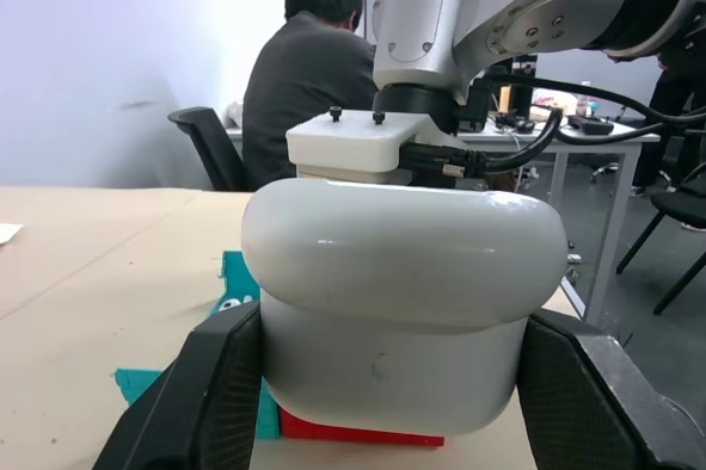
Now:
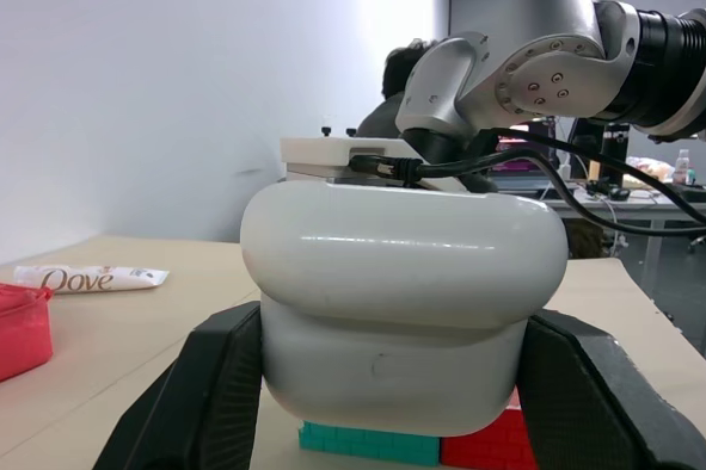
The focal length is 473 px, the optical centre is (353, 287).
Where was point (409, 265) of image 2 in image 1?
moved
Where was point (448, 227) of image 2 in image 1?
moved
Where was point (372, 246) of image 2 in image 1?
moved
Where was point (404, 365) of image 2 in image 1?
moved
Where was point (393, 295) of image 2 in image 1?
moved
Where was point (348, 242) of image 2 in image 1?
moved
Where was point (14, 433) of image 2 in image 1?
out of view
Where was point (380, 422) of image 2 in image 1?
on the gripper
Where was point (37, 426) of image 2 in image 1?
out of view
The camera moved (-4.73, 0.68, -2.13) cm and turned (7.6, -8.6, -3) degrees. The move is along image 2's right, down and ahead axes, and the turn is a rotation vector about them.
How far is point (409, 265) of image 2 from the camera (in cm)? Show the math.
Same point in image 1: it moved, so can't triangulate
Depth by eye ≈ 7.4 cm
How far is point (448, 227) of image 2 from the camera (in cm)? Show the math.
Same point in image 1: it moved, so can't triangulate
Depth by eye ≈ 7.5 cm
